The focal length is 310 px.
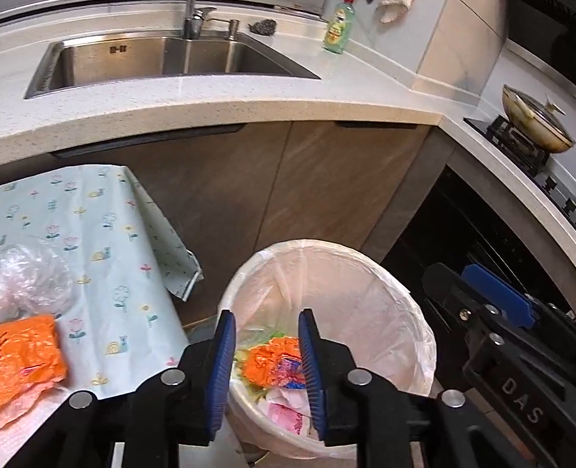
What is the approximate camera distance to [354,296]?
16.47 inches

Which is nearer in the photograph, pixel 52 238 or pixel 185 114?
pixel 52 238

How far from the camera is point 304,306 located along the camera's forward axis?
0.45 metres

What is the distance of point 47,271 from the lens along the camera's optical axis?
0.645ft

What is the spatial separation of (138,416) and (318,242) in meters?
0.34

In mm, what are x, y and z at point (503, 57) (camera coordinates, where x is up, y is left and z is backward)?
(748, -938, -936)

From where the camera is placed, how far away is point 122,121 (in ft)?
1.14

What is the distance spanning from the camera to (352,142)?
669 millimetres

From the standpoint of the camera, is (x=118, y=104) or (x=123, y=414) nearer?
(x=123, y=414)

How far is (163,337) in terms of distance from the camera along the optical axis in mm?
232

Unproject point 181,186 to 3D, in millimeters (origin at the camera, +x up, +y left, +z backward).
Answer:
(82, 182, -507)

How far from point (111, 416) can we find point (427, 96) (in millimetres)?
1038

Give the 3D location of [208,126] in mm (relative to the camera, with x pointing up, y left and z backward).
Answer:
(162, 117, -438)

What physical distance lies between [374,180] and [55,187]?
0.77m

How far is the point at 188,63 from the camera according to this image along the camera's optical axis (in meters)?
0.74

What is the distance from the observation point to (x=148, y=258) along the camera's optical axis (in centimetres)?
28.3

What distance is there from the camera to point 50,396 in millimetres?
147

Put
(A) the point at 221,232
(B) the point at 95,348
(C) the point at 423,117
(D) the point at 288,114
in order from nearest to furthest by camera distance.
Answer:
(B) the point at 95,348
(D) the point at 288,114
(A) the point at 221,232
(C) the point at 423,117

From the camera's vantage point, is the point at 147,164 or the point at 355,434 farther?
the point at 147,164

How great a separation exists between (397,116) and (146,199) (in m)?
0.56

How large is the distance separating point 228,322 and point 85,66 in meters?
0.84

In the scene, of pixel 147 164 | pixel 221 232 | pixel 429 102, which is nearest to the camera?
pixel 147 164

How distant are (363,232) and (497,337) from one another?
3.320ft
